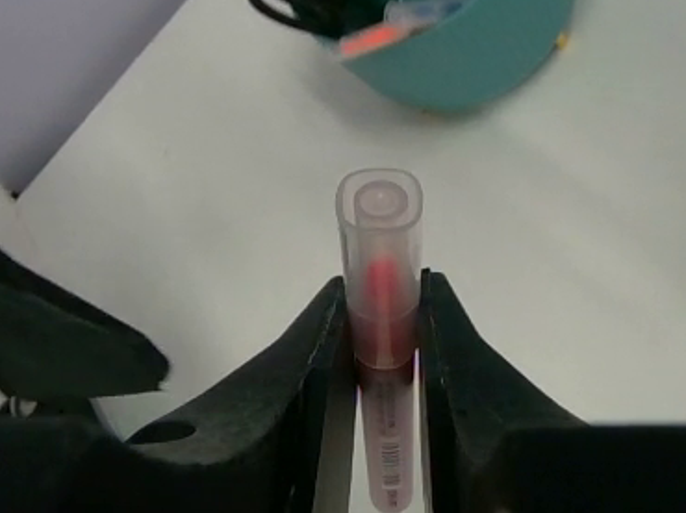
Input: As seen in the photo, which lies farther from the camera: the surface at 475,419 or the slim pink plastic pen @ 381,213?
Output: The slim pink plastic pen @ 381,213.
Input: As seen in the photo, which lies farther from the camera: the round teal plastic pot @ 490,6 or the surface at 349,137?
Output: The surface at 349,137.
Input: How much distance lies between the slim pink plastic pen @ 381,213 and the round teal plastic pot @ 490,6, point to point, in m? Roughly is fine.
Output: ~0.25m.
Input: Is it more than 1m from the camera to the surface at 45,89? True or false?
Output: False.
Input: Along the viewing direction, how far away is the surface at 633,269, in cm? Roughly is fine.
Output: ~34cm.
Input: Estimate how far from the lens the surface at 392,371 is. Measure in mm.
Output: ~136mm.
